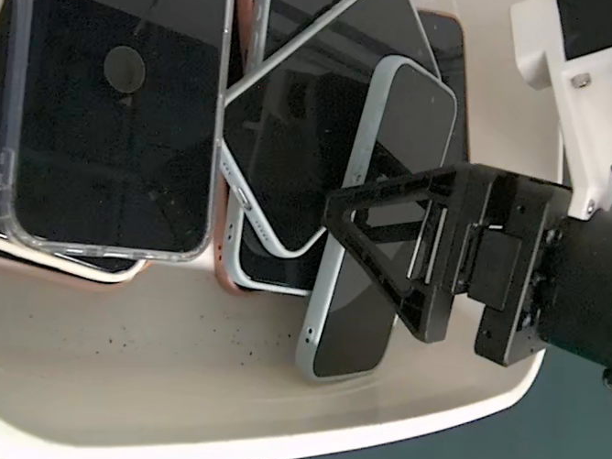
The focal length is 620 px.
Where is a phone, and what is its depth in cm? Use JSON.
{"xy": [104, 184], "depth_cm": 21.3}
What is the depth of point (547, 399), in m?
0.553
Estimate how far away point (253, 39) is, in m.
0.274
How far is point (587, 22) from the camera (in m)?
0.224
